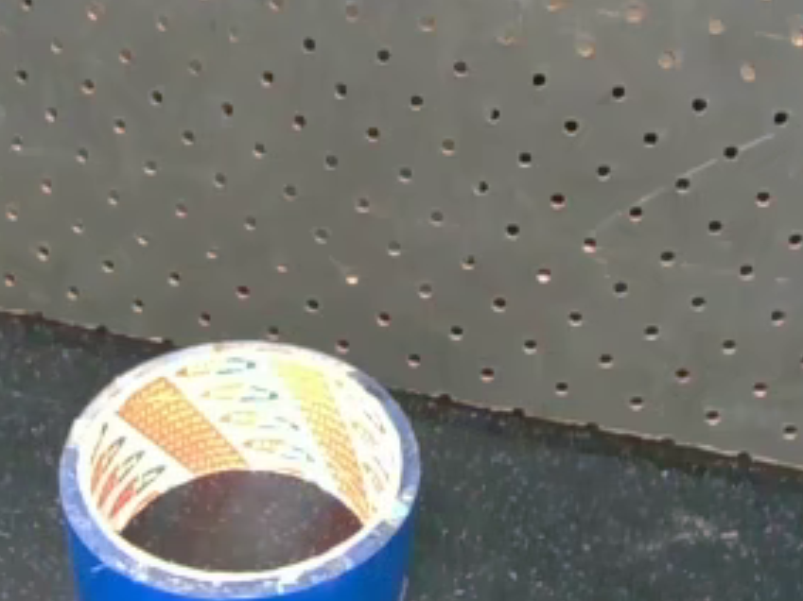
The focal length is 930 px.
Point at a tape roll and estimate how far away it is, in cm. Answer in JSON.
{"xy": [262, 409], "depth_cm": 27.9}
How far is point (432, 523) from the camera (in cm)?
28.9
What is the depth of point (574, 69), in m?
0.31
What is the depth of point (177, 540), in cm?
27.2
